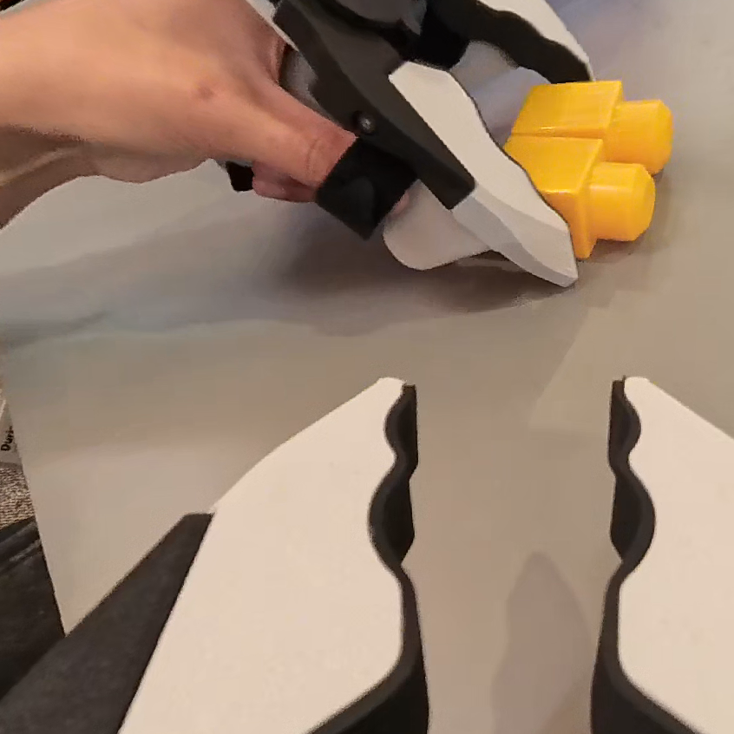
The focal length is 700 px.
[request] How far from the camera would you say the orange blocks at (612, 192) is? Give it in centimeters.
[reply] approximately 24.0 centimeters
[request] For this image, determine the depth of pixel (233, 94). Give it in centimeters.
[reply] approximately 25.1 centimeters
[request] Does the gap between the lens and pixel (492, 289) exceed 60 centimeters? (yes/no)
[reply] no
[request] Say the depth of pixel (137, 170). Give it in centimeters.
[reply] approximately 30.2 centimeters
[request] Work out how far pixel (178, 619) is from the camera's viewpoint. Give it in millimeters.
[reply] approximately 81 millimeters
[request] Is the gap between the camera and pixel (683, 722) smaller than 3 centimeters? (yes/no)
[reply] no
